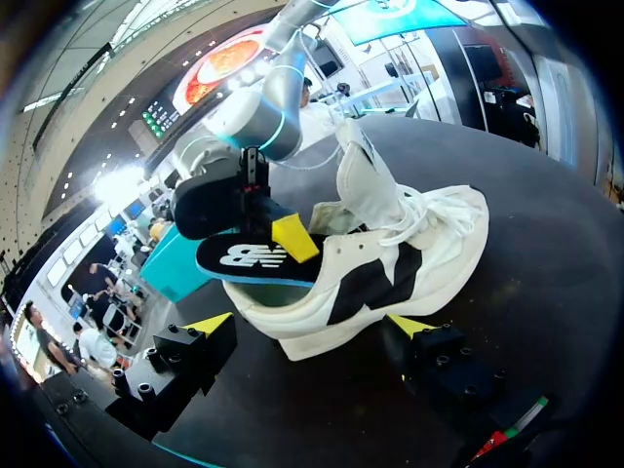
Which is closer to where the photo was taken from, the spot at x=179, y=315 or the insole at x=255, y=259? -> The insole at x=255, y=259.
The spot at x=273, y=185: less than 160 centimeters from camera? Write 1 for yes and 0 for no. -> 1
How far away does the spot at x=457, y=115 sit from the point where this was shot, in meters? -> 1.270 meters.
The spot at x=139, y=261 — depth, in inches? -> 138.5 inches.
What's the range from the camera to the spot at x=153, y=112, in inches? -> 178.6 inches.
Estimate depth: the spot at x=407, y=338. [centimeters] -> 7.2 centimeters.
